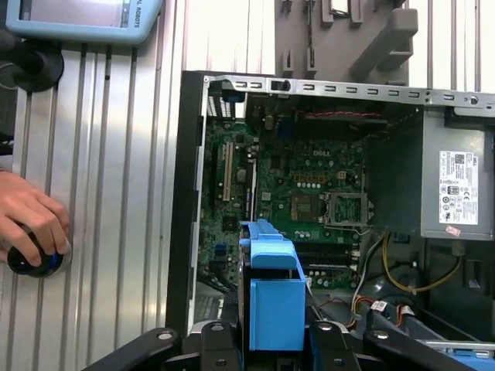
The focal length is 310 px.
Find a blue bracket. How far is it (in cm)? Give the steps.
Position in the image: (277, 303)
Endpoints: (250, 287), (304, 283)
Apparent size = sqrt((304 - 250)^2 + (287 - 283)^2) = 54 px
Physical size ≈ 2.0 cm
Distance = focal length * physical size / apparent size = 310 * 2.0 / 54 = 11.5 cm
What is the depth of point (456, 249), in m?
0.385
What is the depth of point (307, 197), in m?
0.459
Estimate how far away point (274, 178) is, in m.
0.462
